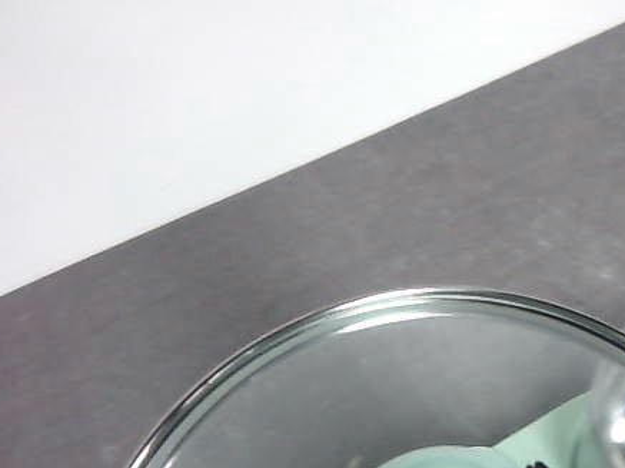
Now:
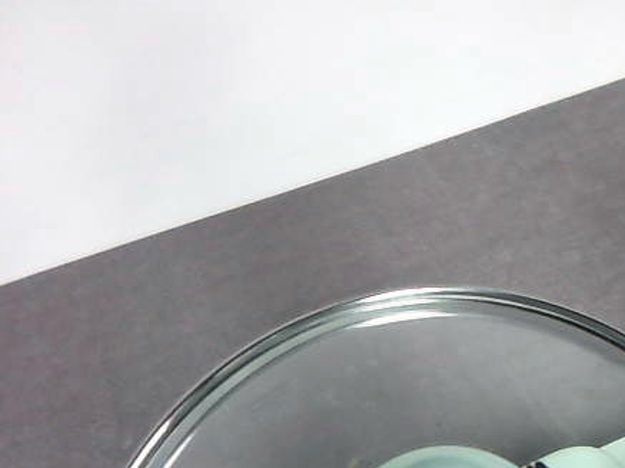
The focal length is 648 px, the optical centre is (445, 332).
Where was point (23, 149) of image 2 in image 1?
out of view
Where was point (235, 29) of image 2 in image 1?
[81, 63]
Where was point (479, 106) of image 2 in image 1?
[361, 117]
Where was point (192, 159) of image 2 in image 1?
[58, 200]
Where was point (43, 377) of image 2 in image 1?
out of view
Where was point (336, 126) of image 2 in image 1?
[211, 151]
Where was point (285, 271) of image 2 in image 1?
[172, 305]
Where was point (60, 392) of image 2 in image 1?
out of view
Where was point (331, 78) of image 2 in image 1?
[196, 102]
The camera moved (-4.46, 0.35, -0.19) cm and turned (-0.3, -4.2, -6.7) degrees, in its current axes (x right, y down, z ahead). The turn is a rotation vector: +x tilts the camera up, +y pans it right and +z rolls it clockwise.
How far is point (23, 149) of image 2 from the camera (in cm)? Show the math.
Match in image 1: out of view, so can't triangulate
Depth by eye ≈ 47.8 cm
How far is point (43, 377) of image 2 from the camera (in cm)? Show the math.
Match in image 1: out of view, so can't triangulate
Depth by eye ≈ 50.2 cm
